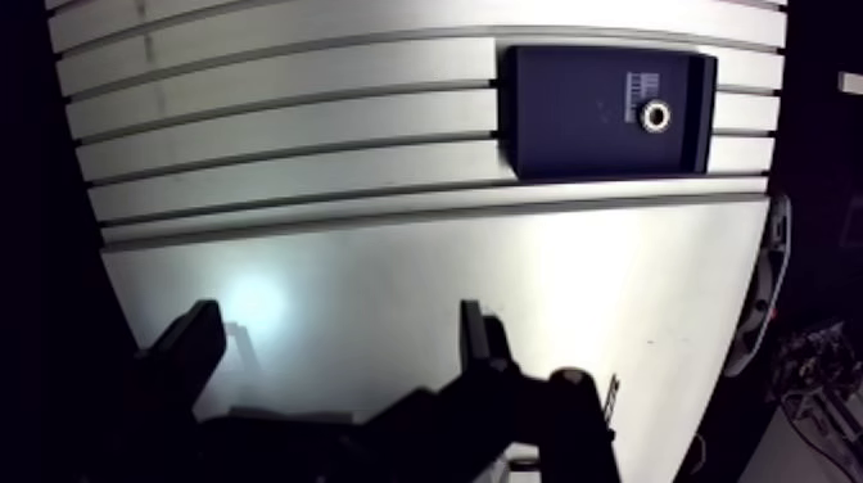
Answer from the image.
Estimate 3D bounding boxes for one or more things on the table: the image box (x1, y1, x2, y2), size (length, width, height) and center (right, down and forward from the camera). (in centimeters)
- dark blue box: [498, 46, 717, 179]; [21.9, 12.9, 3.1]; [17.3, -12.2, 43.8] cm

